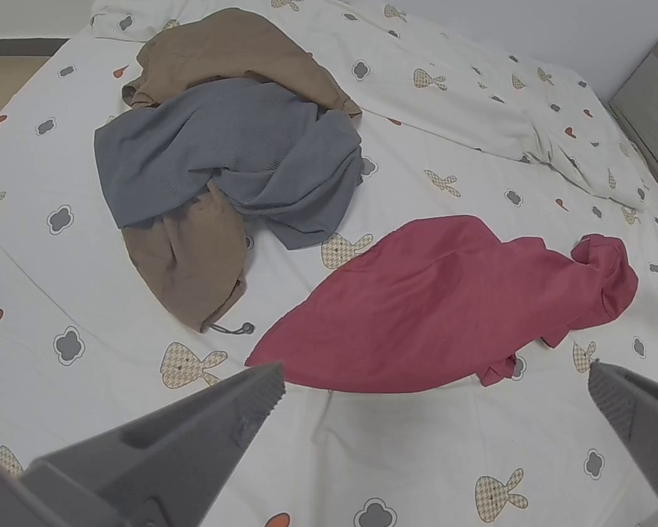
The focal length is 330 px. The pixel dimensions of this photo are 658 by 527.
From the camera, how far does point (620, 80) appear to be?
90.1cm

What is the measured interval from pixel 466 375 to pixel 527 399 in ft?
0.381

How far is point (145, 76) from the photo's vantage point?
1.473 feet

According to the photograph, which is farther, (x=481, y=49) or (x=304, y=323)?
(x=481, y=49)

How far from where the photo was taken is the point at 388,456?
14.40 inches

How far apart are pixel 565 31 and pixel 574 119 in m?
0.411

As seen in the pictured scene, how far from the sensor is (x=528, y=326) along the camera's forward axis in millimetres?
407

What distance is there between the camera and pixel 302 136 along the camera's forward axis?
16.49 inches

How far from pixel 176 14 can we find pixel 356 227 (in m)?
0.676

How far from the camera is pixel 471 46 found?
0.808 meters

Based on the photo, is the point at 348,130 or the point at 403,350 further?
the point at 348,130

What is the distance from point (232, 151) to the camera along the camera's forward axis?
14.83 inches

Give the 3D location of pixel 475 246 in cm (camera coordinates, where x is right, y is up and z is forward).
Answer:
(23.0, 2.3, 48.3)

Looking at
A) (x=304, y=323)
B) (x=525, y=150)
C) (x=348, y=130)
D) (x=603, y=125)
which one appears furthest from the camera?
(x=603, y=125)

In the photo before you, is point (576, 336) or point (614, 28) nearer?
point (576, 336)

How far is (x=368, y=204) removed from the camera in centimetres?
53.6

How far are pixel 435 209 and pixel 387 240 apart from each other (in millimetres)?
126

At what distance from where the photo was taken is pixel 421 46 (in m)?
0.764

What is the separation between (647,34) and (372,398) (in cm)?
164.9

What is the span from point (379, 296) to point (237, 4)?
75.0 cm

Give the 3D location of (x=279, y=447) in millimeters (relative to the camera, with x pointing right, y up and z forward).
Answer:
(-64, -205, 359)

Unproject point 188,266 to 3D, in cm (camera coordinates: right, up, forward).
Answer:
(-18.5, -0.8, 43.4)

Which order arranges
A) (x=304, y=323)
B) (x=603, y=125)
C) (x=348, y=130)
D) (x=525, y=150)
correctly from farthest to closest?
(x=603, y=125) → (x=525, y=150) → (x=348, y=130) → (x=304, y=323)
